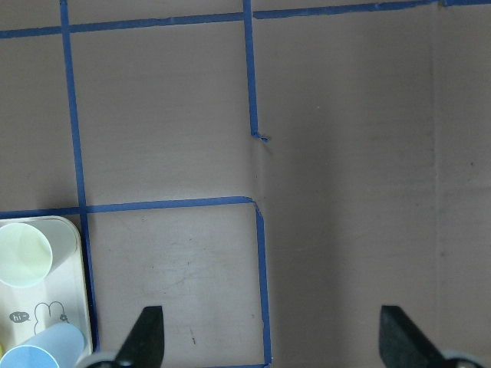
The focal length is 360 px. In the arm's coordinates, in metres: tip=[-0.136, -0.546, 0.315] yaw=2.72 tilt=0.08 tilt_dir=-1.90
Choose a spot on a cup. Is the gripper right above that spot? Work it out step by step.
Cup: at (34, 247)
Going straight down, the gripper lands at: (260, 220)
Gap right in the image ≈ -0.309 m
Gap up in the image ≈ -0.030 m
Image right, in the arm's axes = (cos(yaw), sin(yaw)) = (cos(2.72), sin(2.72)) = (-0.912, 0.409)
Image up, in the arm's axes = (-sin(yaw), cos(yaw)) = (-0.409, -0.912)
Move = gap right * image right + gap up * image up = -0.309 * (-0.912, 0.409) + (-0.030) * (-0.409, -0.912) = (0.294, -0.099) m
Goal = tip + move = (-0.136, -0.546) + (0.294, -0.099) = (0.158, -0.645) m
Distance to move = sqrt(0.294^2 + (-0.099)^2) = 0.310 m
Lined up (within 0.02 m)? 0.310 >= 0.02, so no
